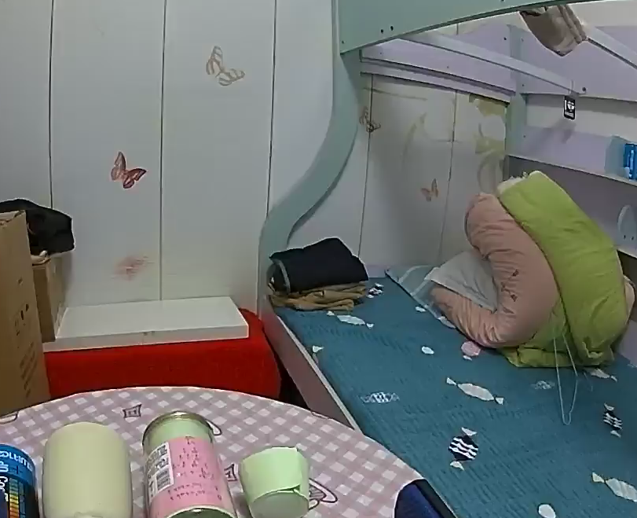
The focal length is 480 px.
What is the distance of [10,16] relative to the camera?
130.1cm

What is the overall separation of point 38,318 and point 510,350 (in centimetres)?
144.8

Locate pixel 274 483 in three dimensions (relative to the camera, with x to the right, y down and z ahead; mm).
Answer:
(-30, 176, 353)

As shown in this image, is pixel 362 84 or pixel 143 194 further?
pixel 362 84

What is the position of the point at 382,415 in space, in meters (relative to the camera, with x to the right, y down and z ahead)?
(0.159, 0.354, 1.081)

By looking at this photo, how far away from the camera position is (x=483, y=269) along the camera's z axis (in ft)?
5.353

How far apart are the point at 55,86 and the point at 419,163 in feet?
4.719

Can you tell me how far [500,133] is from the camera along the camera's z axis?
2.111 meters

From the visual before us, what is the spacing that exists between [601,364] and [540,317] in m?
0.347

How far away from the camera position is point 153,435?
383mm

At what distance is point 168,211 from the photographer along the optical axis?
169.8 centimetres

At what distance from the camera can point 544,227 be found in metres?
1.479

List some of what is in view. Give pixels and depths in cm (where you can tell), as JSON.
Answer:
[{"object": "cream cup", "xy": [86, 494], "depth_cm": 28.6}, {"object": "blue can", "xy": [9, 497]}, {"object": "pink-and-green can", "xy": [191, 501], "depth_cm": 29.9}, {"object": "small pale green cup", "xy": [275, 483], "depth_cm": 35.3}]

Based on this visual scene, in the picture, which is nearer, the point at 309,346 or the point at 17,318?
the point at 17,318

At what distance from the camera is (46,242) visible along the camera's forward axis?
4.424ft

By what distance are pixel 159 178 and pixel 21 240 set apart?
64.8 centimetres

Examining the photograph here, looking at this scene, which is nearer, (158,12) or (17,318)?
(17,318)

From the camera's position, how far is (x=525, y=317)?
1.397 meters
